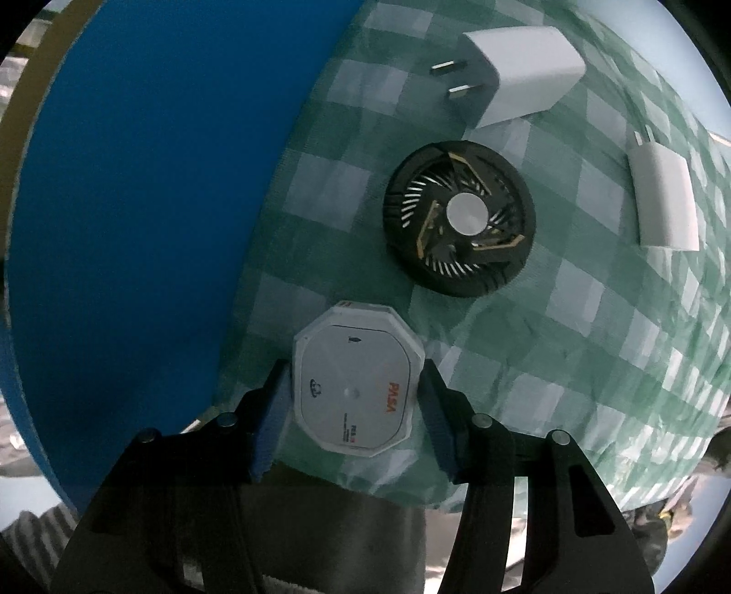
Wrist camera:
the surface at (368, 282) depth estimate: 0.122 m.
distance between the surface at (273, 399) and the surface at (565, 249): 0.142 m.
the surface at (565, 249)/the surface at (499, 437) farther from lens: The surface at (565, 249).
